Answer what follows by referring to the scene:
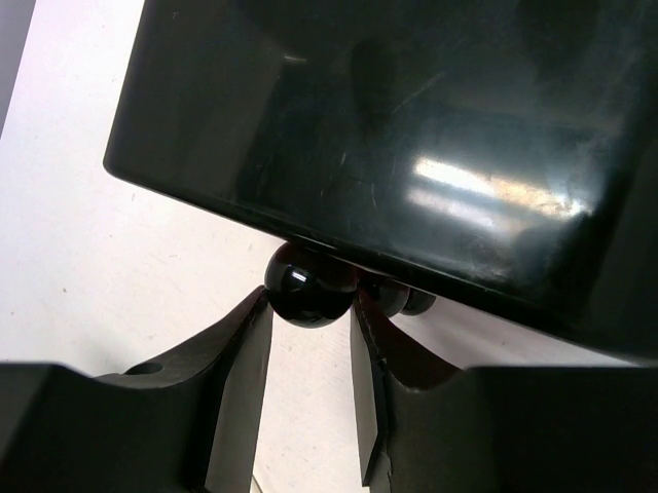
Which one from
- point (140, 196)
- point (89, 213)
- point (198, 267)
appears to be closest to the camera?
point (198, 267)

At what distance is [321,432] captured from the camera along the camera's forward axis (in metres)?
0.298

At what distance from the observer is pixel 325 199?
10.0 centimetres

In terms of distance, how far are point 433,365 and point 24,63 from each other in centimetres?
70.9

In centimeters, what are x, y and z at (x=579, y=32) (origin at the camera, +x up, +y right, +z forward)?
(4.1, 4.6, 7.4)

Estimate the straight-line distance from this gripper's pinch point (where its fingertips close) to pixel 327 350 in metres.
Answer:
0.161

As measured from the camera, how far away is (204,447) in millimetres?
63

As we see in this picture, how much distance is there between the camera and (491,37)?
80mm

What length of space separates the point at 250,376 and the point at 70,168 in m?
0.501

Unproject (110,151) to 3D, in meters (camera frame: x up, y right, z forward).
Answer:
(0.035, -0.077, 0.140)

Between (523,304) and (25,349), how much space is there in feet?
1.982

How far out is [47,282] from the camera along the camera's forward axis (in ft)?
1.598

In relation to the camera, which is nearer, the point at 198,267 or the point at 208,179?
the point at 208,179

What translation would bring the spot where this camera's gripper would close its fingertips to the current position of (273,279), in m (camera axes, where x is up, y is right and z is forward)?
(0.008, -0.012, -0.017)

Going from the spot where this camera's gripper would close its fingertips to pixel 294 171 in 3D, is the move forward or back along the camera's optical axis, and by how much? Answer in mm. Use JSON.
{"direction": "back", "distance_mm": 45}

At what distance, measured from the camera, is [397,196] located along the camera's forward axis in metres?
0.092

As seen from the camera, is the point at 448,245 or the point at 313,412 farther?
the point at 313,412

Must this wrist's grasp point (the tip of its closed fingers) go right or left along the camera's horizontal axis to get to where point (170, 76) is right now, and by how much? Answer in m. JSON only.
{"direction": "left", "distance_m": 0.044}

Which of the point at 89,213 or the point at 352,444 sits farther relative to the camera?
the point at 89,213

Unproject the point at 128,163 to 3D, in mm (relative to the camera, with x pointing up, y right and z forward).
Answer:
(30, -68, 135)

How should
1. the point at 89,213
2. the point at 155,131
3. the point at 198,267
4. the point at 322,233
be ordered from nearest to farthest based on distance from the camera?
the point at 322,233 < the point at 155,131 < the point at 198,267 < the point at 89,213

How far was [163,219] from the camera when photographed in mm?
396

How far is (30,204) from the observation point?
52.0 centimetres

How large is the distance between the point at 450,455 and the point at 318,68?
0.299ft

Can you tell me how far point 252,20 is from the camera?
11.0 centimetres

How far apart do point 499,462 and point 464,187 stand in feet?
0.215

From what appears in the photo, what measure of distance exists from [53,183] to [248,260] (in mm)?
329
